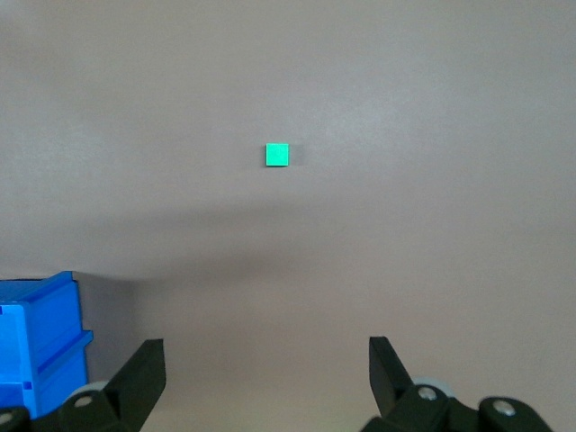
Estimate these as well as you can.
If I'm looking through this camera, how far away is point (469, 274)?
61.3 centimeters
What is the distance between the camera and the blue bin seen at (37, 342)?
53.1 centimeters
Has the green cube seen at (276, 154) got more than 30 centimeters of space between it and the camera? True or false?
True
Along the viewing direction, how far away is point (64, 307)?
59.8 centimeters
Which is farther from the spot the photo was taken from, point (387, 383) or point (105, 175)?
Point (105, 175)
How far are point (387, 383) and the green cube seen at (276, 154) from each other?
47.4 centimeters
